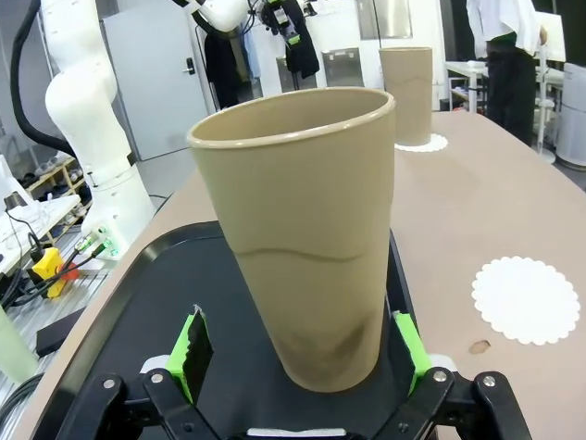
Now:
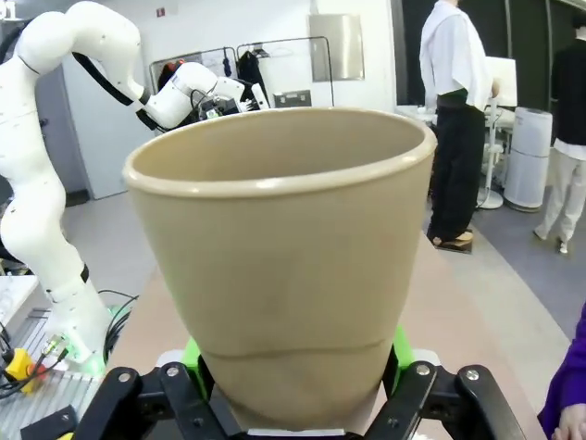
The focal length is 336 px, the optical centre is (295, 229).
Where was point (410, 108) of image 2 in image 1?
[459, 63]
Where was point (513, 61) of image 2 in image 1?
[559, 17]
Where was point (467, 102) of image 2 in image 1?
[517, 45]
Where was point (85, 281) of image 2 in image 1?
[132, 164]
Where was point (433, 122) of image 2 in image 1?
[484, 73]
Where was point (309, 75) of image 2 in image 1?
[357, 33]
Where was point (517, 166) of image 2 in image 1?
[568, 122]
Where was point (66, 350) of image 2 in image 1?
[102, 246]
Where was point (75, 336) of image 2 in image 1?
[114, 228]
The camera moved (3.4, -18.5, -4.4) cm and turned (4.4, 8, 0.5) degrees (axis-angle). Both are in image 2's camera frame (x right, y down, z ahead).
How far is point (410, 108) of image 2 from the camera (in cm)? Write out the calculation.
Match in image 1: (459, 63)
Lens distortion: too large to triangulate
Depth ≈ 285.1 cm
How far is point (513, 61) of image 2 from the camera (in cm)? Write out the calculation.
Match in image 1: (559, 17)
Lens distortion: too large to triangulate
Depth ≈ 211.8 cm
